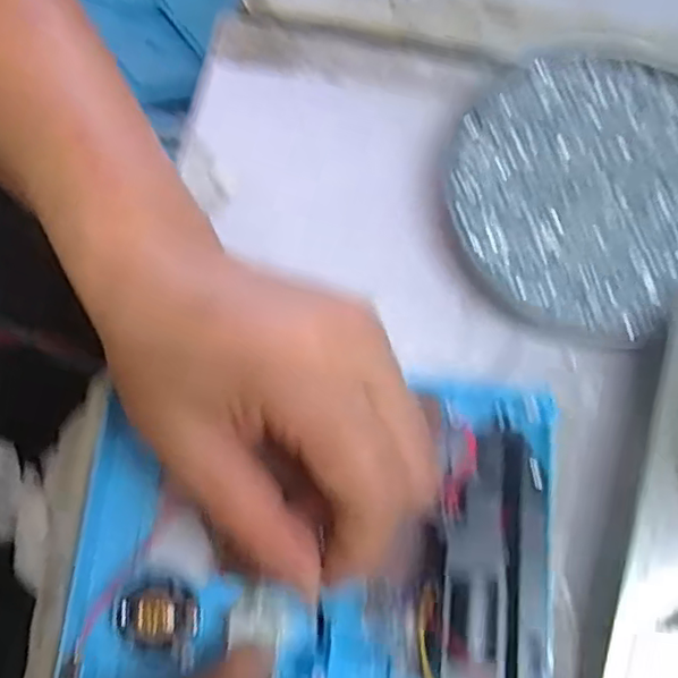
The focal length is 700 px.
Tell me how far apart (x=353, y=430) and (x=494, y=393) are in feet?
0.291

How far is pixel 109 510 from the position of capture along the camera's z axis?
25.2cm

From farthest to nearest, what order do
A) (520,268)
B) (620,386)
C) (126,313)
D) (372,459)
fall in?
(520,268) > (620,386) > (126,313) > (372,459)

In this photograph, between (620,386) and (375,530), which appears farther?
(620,386)

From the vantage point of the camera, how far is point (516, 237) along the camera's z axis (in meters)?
0.310

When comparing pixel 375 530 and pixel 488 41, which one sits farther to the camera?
pixel 488 41

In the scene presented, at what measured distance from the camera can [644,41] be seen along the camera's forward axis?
1.069 ft

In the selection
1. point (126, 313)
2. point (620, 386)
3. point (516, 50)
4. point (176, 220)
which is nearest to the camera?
point (126, 313)

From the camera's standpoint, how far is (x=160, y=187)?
0.249m

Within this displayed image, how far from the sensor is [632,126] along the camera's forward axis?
32.4cm

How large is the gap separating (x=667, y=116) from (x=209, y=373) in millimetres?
249

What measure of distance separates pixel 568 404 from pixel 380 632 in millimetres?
118

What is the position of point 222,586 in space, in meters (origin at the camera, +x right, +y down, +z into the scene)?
(-0.041, 0.087, 0.241)

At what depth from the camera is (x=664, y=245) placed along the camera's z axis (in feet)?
1.001

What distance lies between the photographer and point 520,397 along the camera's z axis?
253mm

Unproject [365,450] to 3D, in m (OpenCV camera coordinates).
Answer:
(0.007, 0.029, 0.181)

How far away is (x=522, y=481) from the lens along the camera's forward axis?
235 millimetres

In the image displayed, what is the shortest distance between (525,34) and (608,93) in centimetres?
4.8

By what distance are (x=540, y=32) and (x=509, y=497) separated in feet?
0.739

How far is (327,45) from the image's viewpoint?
1.147 ft

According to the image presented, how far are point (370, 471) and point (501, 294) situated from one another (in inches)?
5.89

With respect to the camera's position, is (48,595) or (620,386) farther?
(620,386)

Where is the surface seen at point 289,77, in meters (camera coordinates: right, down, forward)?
(-0.024, -0.126, 0.348)
